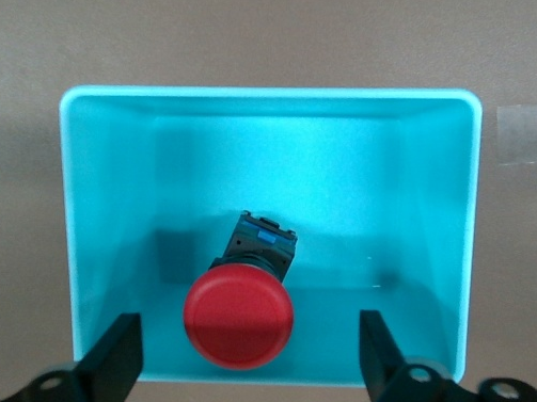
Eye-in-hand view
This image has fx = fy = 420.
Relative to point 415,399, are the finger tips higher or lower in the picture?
higher
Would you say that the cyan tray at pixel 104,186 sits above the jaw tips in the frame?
yes
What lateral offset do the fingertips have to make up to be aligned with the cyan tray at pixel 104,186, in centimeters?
left 5.8 cm
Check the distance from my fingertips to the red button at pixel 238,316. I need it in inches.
1.1 in
